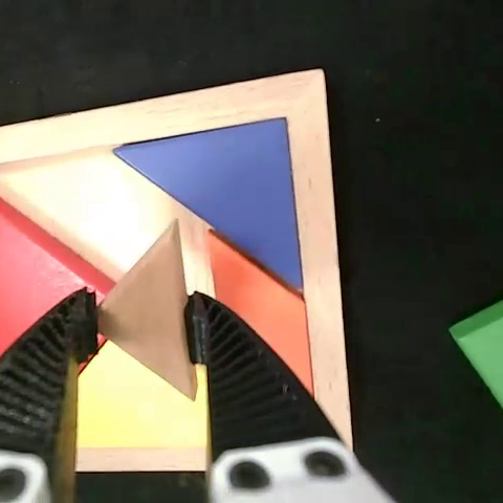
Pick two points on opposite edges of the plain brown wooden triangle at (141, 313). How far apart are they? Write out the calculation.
Actual span ≈ 2.2 cm
Opposite edges: (98, 318), (183, 309)
Span in pixels = sqrt((183 - 98)^2 + (318 - 309)^2) = 85 px
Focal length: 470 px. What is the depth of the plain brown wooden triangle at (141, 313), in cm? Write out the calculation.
Depth = focal length * actual span / span in pixels = 470 * 2.2 / 85 = 12.2 cm
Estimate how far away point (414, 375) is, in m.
0.145
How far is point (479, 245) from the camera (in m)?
0.132
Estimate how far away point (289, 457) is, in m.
0.078
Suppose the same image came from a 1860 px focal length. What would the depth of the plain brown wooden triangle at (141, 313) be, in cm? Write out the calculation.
Depth = focal length * actual span / span in pixels = 1860 * 2.2 / 85 = 48.1 cm
